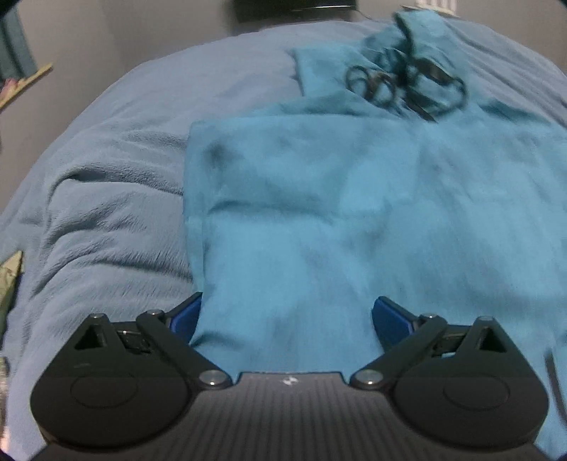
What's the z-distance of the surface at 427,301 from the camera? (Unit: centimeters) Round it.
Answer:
About 16 cm from the camera.
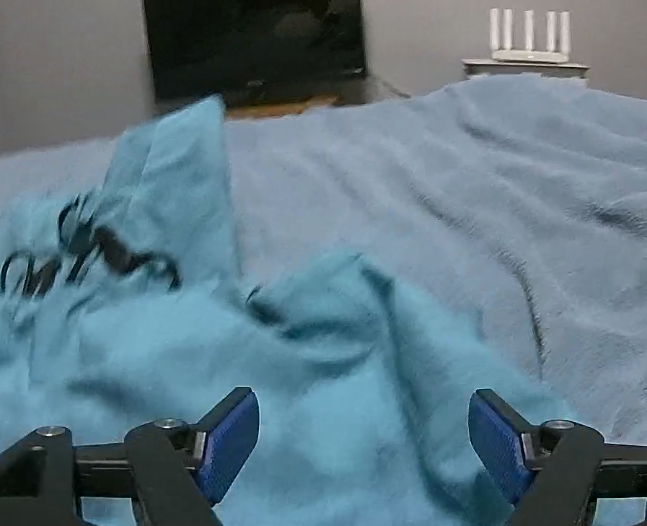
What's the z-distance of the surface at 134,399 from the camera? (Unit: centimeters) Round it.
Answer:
About 28 cm from the camera.
